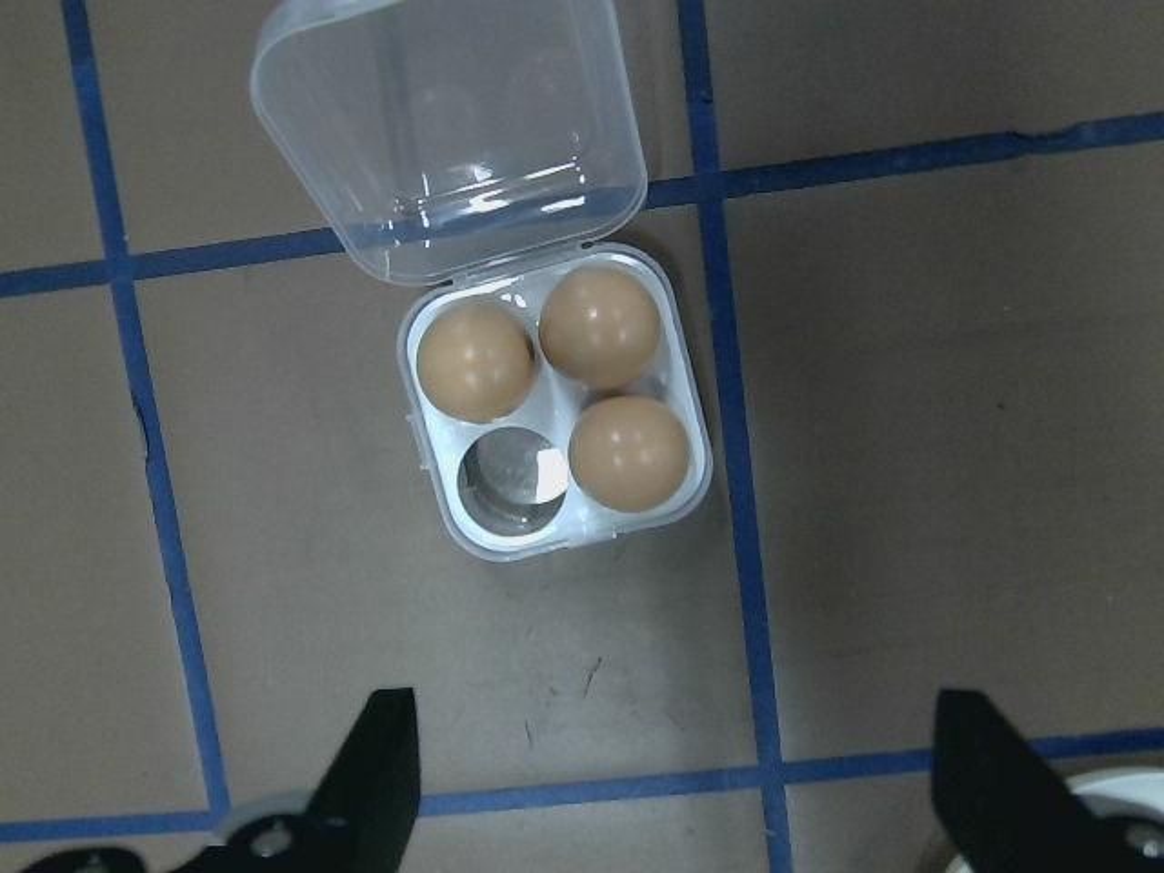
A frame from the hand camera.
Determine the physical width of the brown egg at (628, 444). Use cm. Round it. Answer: 4 cm
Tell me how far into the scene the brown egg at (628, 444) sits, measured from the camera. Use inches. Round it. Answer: 11 in
